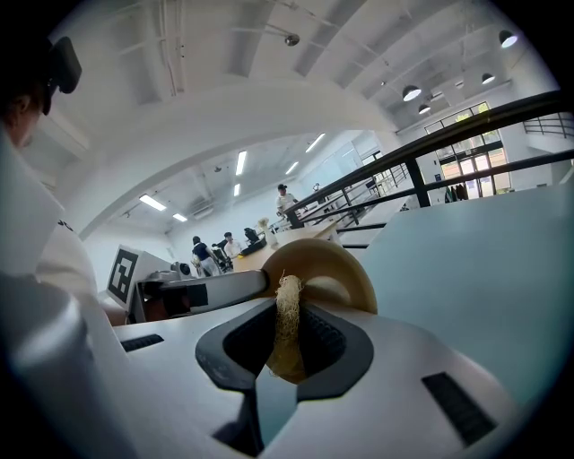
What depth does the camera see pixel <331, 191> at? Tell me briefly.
1.05 m or so.
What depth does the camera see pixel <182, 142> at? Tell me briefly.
1.30 m or so.
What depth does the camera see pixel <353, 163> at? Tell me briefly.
4.84 m or so.
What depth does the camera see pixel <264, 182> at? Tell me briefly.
5.77 m or so.
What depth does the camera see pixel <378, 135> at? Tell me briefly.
3.87 m or so.
